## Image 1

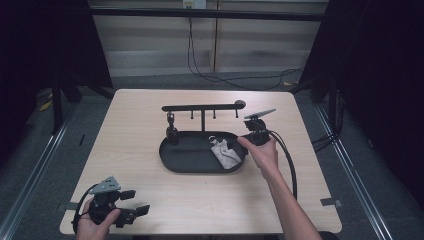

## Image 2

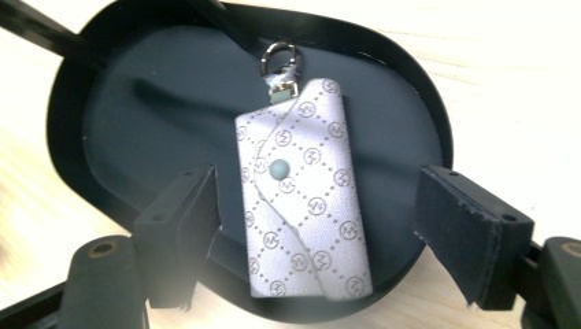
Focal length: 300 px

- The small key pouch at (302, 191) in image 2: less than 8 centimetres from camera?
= No.
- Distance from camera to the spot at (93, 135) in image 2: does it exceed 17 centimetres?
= Yes.
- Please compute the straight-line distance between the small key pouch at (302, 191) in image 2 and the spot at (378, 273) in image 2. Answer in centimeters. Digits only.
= 5.8
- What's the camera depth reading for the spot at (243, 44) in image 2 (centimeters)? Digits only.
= 19.8
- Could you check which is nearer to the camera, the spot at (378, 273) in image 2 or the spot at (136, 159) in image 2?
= spot at (378, 273) in image 2
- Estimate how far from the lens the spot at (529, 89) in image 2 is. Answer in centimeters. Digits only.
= 13.8
